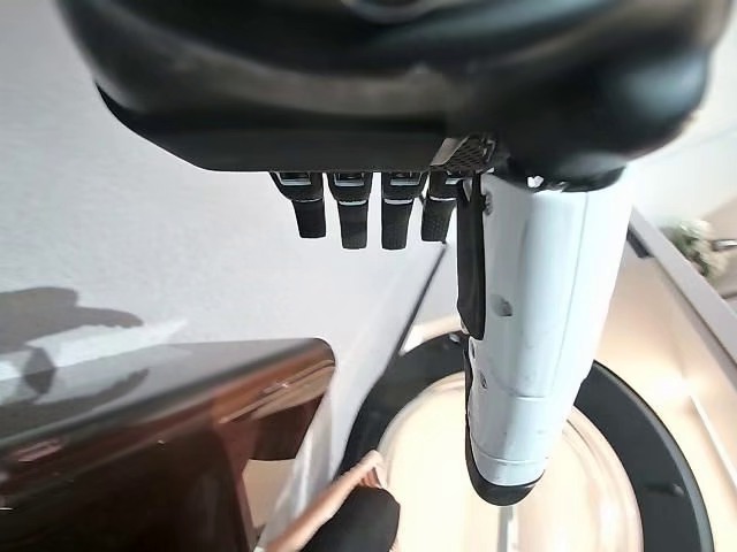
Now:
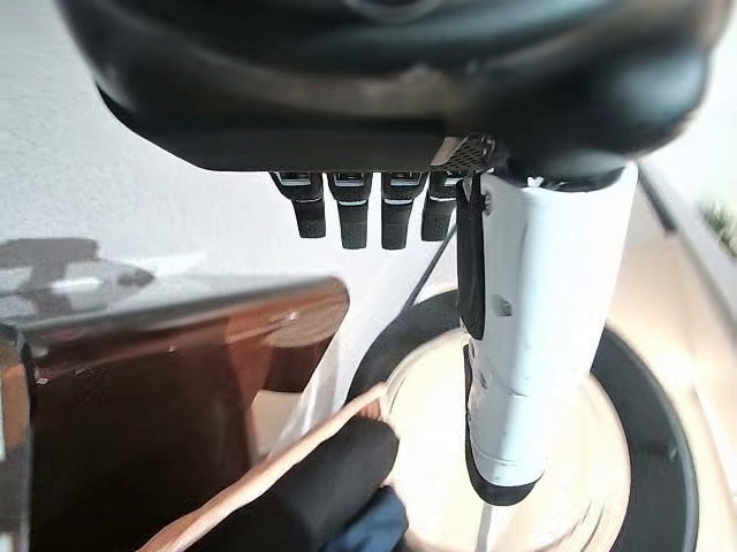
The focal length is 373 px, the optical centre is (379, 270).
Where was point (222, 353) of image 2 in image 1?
[209, 437]
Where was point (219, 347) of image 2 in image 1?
[205, 432]
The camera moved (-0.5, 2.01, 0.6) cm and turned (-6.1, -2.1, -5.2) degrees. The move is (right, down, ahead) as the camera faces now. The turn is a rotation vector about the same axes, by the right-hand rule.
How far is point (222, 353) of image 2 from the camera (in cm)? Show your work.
Same point in image 1: (209, 437)
Lens distortion: small
Corrected for the turn = (209, 437) rotated by (6.1, 2.1, 5.2) degrees = (219, 375)
Parallax in y = 375 - 353 = 22 px
Pixels from centre = 375 - 270 = 105 px
Depth = (focal length × move down - pixels from centre × move ahead) / parallax = (373 × 2.01 - 105 × 0.6) / 22 = (749.73 - 63) / 22 = 686.73 / 22 = 31.2 cm
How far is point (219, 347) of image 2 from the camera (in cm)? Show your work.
Same point in image 1: (205, 432)
Lens distortion: small
Corrected for the turn = (205, 432) rotated by (6.1, 2.1, 5.2) degrees = (216, 370)
Parallax in y = 370 - 347 = 23 px
Pixels from centre = 370 - 270 = 100 px
Depth = (focal length × move down - pixels from centre × move ahead) / parallax = (373 × 2.01 - 100 × 0.6) / 23 = (749.73 - 60) / 23 = 689.73 / 23 = 30.0 cm
